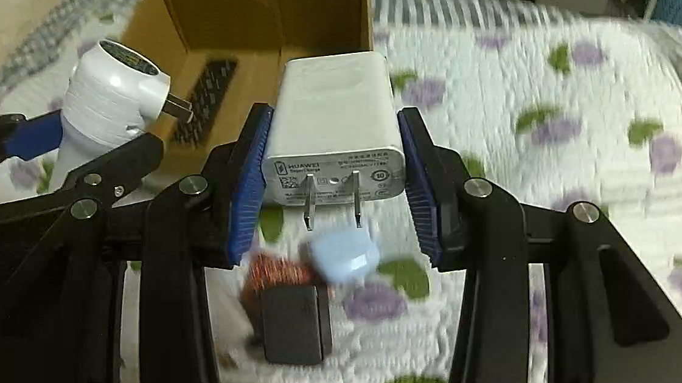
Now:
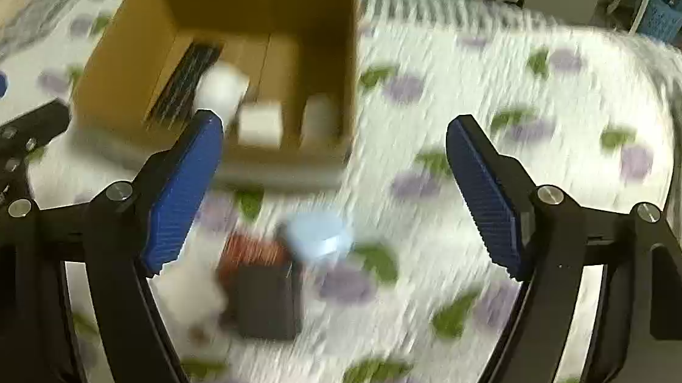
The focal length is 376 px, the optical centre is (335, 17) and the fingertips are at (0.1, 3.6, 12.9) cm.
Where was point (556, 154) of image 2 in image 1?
[585, 150]
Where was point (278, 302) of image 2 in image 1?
[305, 324]
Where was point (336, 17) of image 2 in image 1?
[348, 25]
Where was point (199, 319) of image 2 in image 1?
[226, 342]
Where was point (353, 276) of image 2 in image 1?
[381, 293]
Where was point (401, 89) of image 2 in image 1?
[421, 95]
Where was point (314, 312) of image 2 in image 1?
[343, 332]
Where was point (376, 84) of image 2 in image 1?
[395, 91]
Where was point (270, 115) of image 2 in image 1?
[287, 129]
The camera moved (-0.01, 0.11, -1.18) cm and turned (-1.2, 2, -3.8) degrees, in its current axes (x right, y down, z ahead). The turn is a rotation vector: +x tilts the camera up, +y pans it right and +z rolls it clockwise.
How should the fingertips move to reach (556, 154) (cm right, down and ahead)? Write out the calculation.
In image 1: (585, 150)
Lens distortion: too large to triangulate
Depth by eye ≈ 26.6 cm
Right of the camera ≈ 19.0 cm
Down from the camera ≈ 11.7 cm
Offset = (right, down, depth) − fingertips = (19.0, 11.7, 26.6) − (0.1, 3.6, 12.9) = (18.9, 8.1, 13.7) cm
Would the fingertips close on that exact spot? no
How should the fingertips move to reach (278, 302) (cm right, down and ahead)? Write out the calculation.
In image 1: (305, 324)
Lens distortion: too large to triangulate
Depth by eye ≈ 20.1 cm
Right of the camera ≈ -3.9 cm
Down from the camera ≈ 19.6 cm
Offset = (right, down, depth) − fingertips = (-3.9, 19.6, 20.1) − (0.1, 3.6, 12.9) = (-4.0, 16.0, 7.2) cm
Would the fingertips close on that exact spot? no
